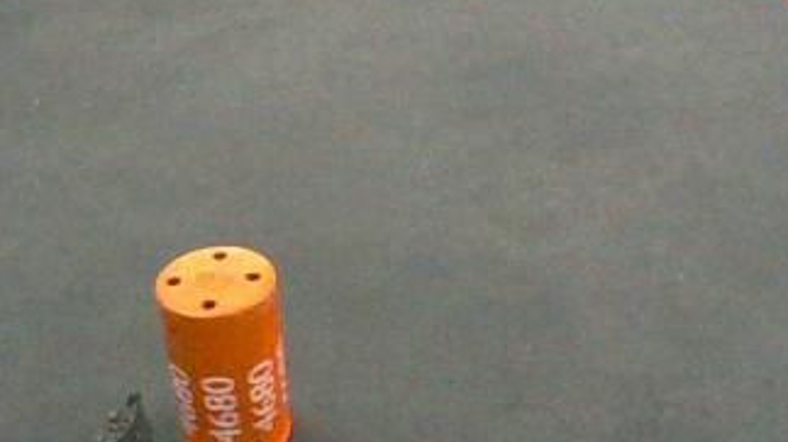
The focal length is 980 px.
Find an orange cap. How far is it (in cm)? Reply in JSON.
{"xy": [223, 357], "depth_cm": 36.0}
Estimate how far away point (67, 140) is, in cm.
65.1
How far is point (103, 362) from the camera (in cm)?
44.8
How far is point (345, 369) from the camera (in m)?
0.447
